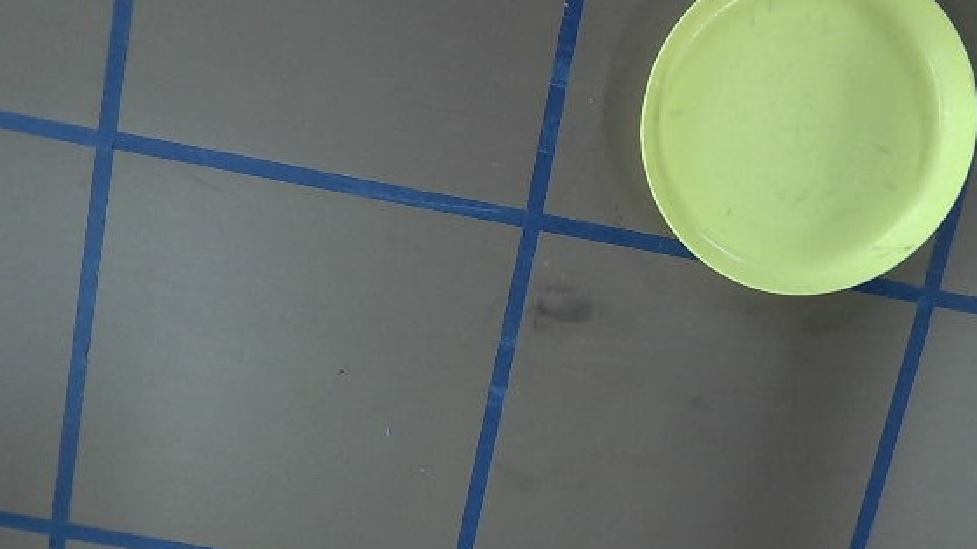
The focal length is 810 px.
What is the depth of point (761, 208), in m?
0.460
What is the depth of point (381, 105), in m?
0.453
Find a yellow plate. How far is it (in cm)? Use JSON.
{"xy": [810, 112], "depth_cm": 45.3}
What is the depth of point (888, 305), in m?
0.475
